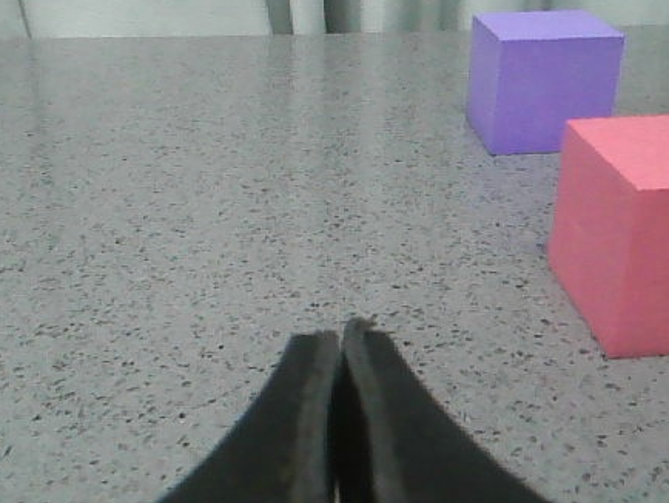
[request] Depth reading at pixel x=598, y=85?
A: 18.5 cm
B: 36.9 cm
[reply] B
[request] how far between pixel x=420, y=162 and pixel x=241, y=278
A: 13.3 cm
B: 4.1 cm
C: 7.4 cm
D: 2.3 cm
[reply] A
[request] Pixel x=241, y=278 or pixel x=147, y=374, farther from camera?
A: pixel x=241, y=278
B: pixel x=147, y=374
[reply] A
